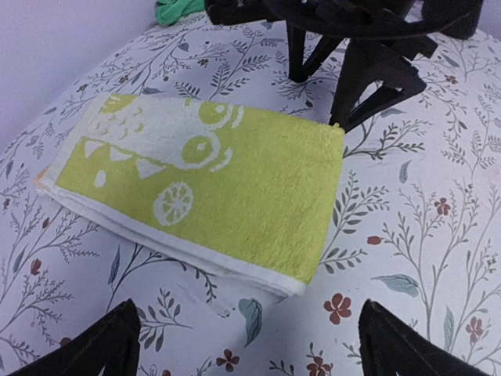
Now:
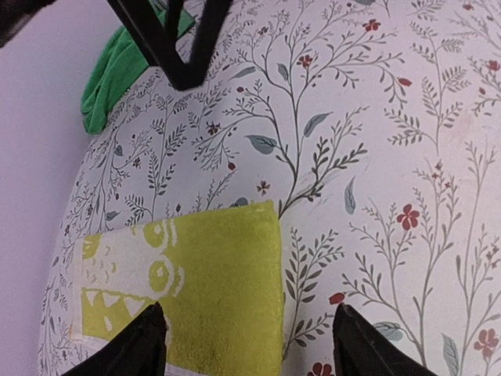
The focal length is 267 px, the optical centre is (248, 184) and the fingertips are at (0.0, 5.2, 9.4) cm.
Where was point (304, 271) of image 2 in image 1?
[352, 207]
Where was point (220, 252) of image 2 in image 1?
[282, 148]
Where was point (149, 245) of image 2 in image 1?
[200, 120]
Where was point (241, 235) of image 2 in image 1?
[310, 143]
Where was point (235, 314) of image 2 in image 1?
[282, 205]
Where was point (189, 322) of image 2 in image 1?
[221, 199]
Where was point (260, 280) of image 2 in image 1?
[318, 183]
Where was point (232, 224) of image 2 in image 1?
[306, 131]
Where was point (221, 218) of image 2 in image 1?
[297, 122]
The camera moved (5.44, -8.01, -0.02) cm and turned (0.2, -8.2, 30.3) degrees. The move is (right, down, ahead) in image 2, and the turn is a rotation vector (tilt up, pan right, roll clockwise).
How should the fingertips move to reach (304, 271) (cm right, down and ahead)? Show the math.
In image 1: (352, 207)
Lens distortion: small
Corrected for the turn = (352, 207) rotated by (-0.2, 8.2, -30.3) degrees = (395, 140)
Parallax in y = 140 − 271 = -131 px
Pixels from centre = 140 − 184 = -44 px
Depth = (focal length × move down − pixels from centre × move ahead) / parallax = (267 × (-8.01) − (-44) × (-0.02)) / (-131) = (-2138.67 − 0.88) / (-131) = -2139.55 / (-131) = 16.3 cm
Right of the camera ≈ 3.6 cm
Down from the camera ≈ 5.6 cm
From the fingertips = (right, down, depth) − fingertips = (3.6, 5.6, 16.3) − (0.0, 5.2, 9.4) = (3.6, 0.4, 6.9) cm
Would closing now pinch that exact spot? no
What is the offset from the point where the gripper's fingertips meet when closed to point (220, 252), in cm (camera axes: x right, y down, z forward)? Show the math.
In image 1: (282, 148)
Lens distortion: small
Corrected for the turn = (282, 148) rotated by (-0.2, 8.2, -30.3) degrees = (297, 126)
Parallax in y = 126 − 252 = -126 px
Pixels from centre = 126 − 184 = -58 px
Depth = (focal length × move down − pixels from centre × move ahead) / parallax = (267 × (-8.01) − (-58) × (-0.02)) / (-126) = (-2138.67 − 1.16) / (-126) = -2139.83 / (-126) = 17.0 cm
Right of the camera ≈ -1.8 cm
Down from the camera ≈ 4.5 cm
From the fingertips = (right, down, depth) − fingertips = (-1.8, 4.5, 17.0) − (0.0, 5.2, 9.4) = (-1.8, -0.7, 7.6) cm
Would closing now pinch that exact spot? no
